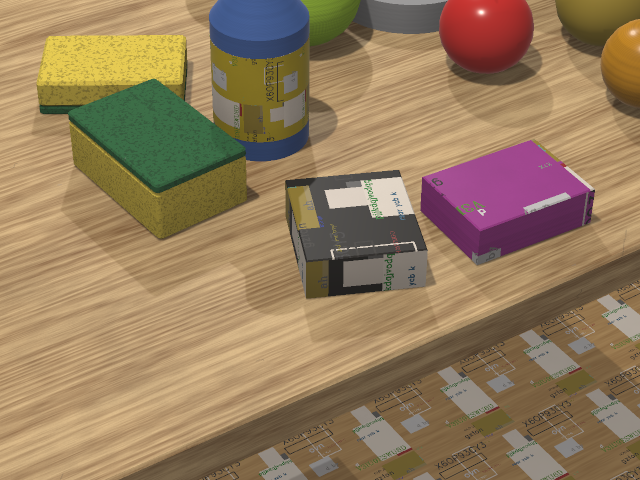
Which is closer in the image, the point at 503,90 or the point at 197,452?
the point at 197,452

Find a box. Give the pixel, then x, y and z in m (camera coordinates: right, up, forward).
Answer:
[355,234], at (0.021, 0.003, 0.895)

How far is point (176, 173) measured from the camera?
0.920 metres

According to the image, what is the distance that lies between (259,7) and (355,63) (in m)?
0.165

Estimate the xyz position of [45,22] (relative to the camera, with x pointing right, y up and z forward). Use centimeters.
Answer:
(-20.2, 16.0, 113.9)

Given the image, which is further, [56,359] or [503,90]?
[503,90]

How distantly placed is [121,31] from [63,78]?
11.1 centimetres

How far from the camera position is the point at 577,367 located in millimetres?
2236

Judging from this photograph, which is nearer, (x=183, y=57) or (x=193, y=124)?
(x=193, y=124)

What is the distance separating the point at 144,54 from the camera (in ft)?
3.465

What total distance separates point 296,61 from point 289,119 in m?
0.041

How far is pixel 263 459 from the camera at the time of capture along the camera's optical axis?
2.088 meters

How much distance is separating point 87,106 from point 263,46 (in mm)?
120

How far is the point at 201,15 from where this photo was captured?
114.8cm

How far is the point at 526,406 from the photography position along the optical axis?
2172 millimetres

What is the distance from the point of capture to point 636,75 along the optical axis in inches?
40.07

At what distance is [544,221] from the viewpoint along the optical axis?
927mm

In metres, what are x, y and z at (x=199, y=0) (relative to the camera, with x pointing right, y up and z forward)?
(-0.091, 0.180, 1.166)
